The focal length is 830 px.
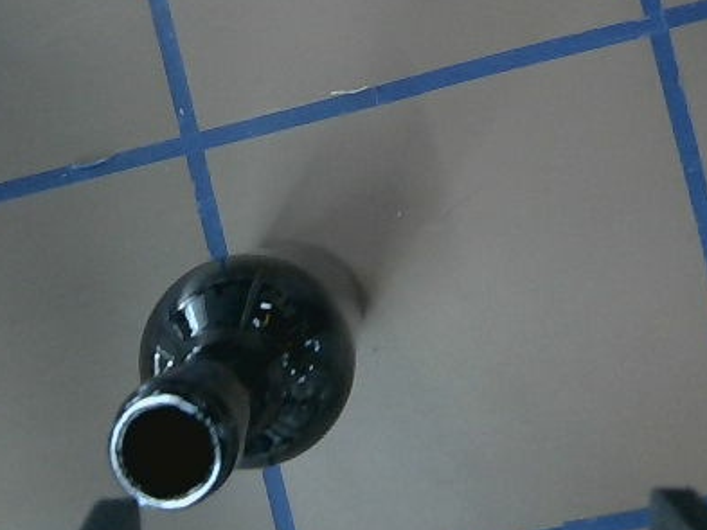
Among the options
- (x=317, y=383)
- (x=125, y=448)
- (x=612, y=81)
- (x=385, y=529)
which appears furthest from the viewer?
(x=385, y=529)

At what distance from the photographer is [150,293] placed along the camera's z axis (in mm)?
436

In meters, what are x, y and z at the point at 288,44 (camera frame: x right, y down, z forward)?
(-0.033, -0.114, 0.420)

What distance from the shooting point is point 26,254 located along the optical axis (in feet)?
1.44

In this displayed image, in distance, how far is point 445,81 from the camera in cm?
41.7

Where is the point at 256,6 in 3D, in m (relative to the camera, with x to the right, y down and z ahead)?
(-0.050, -0.134, 0.419)

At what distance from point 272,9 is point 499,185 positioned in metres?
0.15

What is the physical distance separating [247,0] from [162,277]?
15.1 cm

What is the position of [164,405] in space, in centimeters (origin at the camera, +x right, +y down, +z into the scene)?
(-4.3, 3.2, 19.1)

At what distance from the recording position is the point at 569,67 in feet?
1.35

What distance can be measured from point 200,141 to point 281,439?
0.20 meters

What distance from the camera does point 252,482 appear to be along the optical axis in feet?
1.45

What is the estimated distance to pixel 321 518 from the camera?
44.0 centimetres

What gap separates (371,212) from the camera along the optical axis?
425 millimetres

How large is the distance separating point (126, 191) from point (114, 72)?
6.3 centimetres

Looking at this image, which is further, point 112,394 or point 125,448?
point 112,394

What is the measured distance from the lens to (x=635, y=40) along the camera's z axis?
1.343 ft

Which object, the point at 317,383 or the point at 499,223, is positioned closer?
the point at 317,383

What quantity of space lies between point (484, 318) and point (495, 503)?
0.09m

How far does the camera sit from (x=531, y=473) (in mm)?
431

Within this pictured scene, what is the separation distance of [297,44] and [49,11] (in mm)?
133

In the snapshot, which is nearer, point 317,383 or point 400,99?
point 317,383

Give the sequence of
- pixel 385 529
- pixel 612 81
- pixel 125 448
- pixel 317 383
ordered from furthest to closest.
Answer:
pixel 385 529, pixel 612 81, pixel 317 383, pixel 125 448
